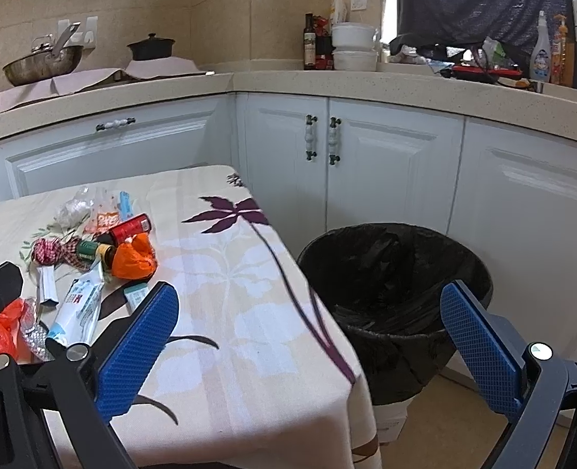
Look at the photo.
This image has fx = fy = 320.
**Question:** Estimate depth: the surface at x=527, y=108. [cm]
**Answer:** 37.9 centimeters

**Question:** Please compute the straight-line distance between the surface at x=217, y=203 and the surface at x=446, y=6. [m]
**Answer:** 1.136 meters

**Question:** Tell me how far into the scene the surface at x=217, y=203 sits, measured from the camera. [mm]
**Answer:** 448 millimeters

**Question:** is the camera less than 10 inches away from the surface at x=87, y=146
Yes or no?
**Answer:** no

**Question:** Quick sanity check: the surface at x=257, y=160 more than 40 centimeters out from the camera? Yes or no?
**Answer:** yes

